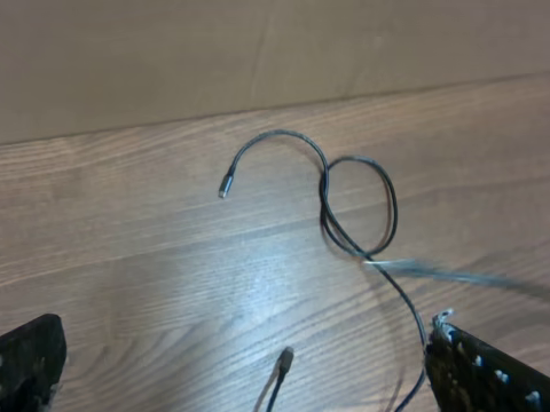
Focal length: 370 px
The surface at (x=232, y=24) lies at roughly 35.6 cm from the camera.
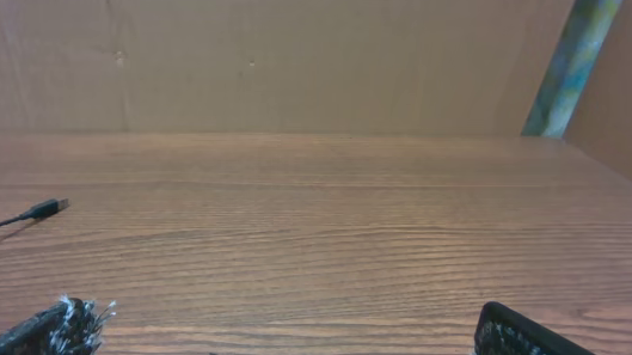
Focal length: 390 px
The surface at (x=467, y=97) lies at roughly 65.6 cm from the camera.
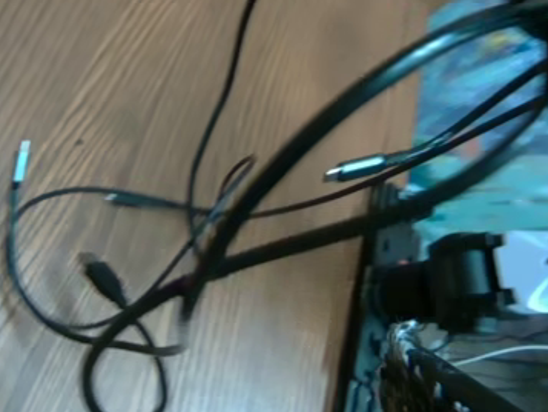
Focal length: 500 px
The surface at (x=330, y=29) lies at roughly 70.7 cm from the camera.
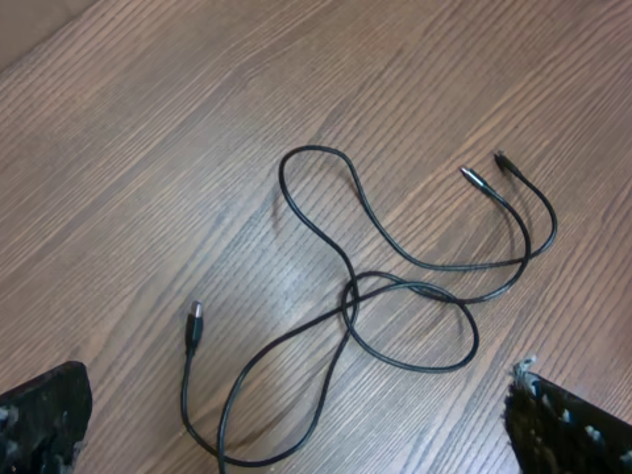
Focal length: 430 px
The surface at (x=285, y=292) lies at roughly 41.3 cm from the camera.
